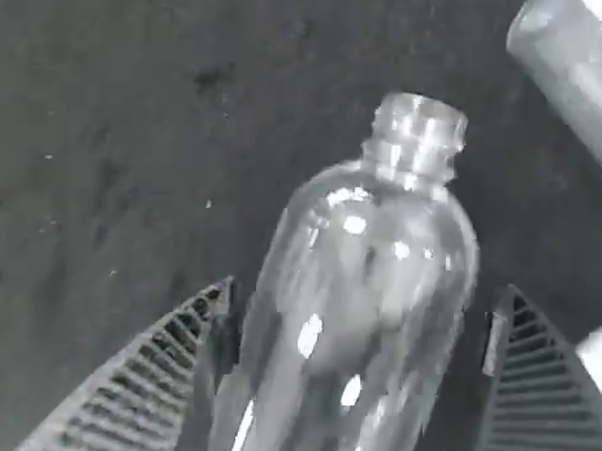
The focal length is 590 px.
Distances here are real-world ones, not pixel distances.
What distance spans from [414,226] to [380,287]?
0.02 metres

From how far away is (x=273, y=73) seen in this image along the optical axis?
17.1cm

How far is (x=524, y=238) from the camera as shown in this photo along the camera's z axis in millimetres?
155

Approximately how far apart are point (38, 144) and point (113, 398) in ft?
0.40

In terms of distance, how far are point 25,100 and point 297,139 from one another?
92 mm

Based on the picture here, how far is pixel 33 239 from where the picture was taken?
0.19 meters

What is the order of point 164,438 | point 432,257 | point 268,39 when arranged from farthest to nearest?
point 268,39 → point 432,257 → point 164,438

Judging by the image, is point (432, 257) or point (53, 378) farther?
point (53, 378)

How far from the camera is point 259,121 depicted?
0.17 metres

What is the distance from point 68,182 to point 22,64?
43 mm

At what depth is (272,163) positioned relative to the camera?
0.560 feet

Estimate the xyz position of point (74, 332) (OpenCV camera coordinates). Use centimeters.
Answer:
(-7.0, 3.3, 18.2)

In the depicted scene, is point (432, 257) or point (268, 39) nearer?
point (432, 257)

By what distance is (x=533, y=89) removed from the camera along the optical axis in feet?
0.51

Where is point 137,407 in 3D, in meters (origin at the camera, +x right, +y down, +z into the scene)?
(-0.026, 0.029, 0.093)

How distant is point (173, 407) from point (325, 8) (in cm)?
12.0

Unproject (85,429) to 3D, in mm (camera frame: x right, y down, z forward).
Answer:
(-32, 31, 88)

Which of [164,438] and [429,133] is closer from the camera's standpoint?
[164,438]

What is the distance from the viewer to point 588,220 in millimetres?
152

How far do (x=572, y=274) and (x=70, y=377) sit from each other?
0.486ft

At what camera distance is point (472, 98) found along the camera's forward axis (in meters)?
0.16

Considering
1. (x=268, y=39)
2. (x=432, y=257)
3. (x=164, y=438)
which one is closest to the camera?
(x=164, y=438)

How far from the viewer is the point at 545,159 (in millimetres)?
154
